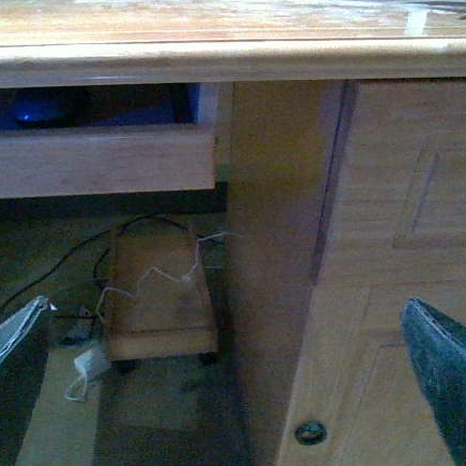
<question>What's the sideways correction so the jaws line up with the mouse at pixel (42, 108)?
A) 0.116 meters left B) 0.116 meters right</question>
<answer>A</answer>
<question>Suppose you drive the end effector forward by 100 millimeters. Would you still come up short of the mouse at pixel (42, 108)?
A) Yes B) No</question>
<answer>A</answer>
